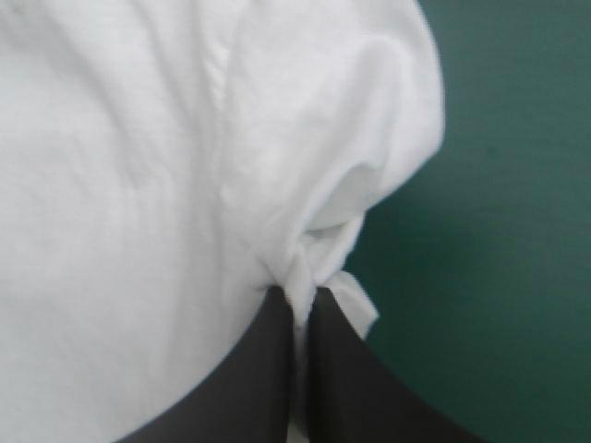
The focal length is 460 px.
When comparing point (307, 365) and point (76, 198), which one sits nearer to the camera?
point (307, 365)

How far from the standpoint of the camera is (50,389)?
18.4 centimetres

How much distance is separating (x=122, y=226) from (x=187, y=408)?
11.5 cm

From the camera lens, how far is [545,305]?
15.9 centimetres

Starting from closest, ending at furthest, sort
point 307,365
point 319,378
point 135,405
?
1. point 319,378
2. point 307,365
3. point 135,405

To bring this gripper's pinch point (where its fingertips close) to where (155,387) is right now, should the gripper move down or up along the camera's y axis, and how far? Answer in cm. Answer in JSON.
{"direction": "down", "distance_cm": 3.9}

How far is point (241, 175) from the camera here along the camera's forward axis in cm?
15.0

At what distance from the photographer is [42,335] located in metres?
0.179

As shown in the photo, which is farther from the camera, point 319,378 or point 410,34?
point 410,34

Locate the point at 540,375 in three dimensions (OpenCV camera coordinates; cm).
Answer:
(8.7, 6.2, 16.2)

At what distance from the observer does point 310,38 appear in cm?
14.8

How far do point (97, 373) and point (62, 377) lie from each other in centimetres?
1.6

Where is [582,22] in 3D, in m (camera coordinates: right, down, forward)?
(0.091, -0.056, 0.145)

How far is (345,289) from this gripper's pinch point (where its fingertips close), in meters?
0.035

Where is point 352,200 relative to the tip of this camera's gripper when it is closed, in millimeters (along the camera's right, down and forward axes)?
(17, -32, 21)

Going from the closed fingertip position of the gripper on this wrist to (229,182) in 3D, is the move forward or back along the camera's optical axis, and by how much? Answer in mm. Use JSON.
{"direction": "forward", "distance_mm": 30}

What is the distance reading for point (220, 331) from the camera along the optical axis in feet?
0.532

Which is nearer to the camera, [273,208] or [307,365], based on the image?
[307,365]

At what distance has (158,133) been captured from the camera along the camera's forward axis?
0.160 metres

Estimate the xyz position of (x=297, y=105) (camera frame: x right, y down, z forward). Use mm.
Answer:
(1, -31, 148)

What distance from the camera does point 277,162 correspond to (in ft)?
0.485

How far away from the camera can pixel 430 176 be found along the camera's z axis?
0.159m

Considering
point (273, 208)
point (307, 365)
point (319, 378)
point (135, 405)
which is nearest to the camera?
point (319, 378)

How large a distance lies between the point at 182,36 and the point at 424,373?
0.480 feet

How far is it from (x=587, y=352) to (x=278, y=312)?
12.2cm

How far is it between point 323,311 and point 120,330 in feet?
0.345

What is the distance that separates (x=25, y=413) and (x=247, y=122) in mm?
153
